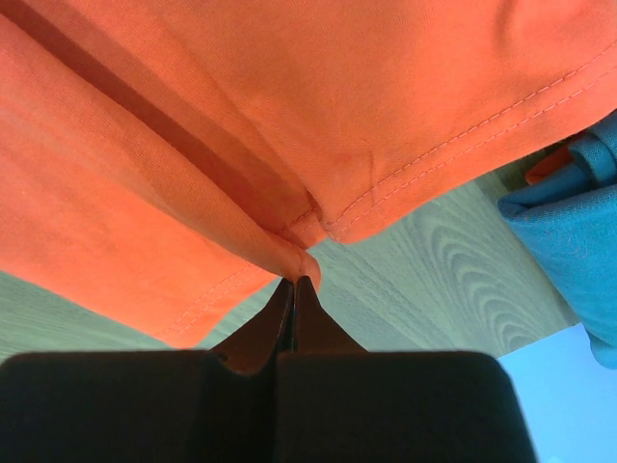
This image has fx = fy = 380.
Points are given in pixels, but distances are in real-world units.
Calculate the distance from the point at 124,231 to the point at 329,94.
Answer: Somewhere around 3.6 inches.
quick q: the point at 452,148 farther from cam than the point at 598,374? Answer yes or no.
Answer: No.
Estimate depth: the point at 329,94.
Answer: That's 4.4 inches.
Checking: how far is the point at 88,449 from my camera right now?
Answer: I'd estimate 1.2 inches.
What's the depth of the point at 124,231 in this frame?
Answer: I'd estimate 5.7 inches.
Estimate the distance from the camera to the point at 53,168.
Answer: I'd estimate 4.8 inches.
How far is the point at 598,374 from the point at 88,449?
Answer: Roughly 14.7 inches in a straight line.
